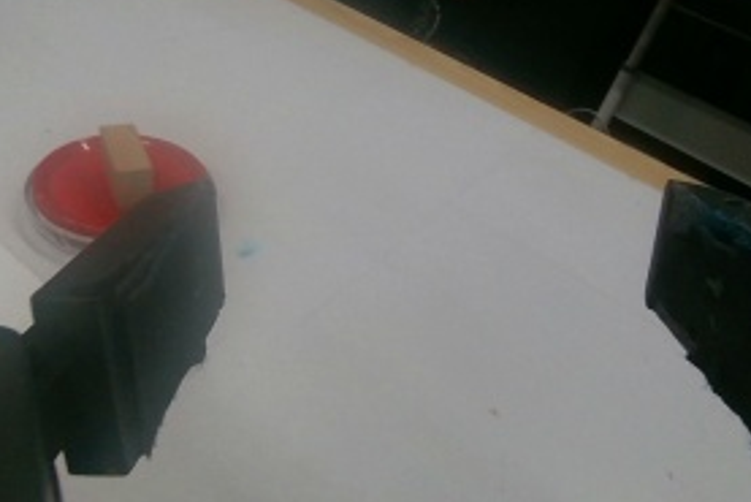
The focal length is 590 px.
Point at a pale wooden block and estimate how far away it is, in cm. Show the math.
Pixel: (126, 161)
Edges: (109, 169), (151, 159)
Span in the image = √((151 − 109)² + (169 − 159)²) = 43 px
Physical span ≈ 1.7 cm
Depth = focal length × physical span / span in the image = 590 × 1.7 / 43 = 23.3 cm
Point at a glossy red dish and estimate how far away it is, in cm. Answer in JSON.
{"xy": [88, 191], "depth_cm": 26.2}
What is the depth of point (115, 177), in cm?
24.6
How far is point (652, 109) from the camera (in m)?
1.657
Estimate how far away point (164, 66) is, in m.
0.393
